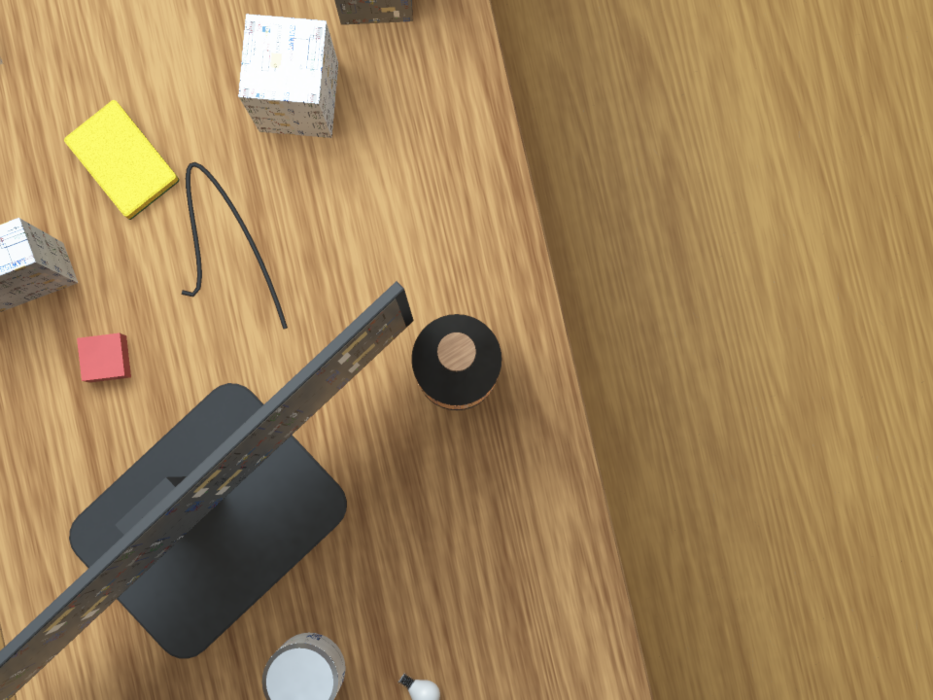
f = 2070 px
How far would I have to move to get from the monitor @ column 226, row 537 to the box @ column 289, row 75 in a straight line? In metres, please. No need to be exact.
approximately 0.4 meters

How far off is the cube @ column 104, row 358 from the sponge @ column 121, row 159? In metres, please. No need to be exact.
approximately 0.2 meters

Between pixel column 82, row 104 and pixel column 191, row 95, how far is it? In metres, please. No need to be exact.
approximately 0.1 meters

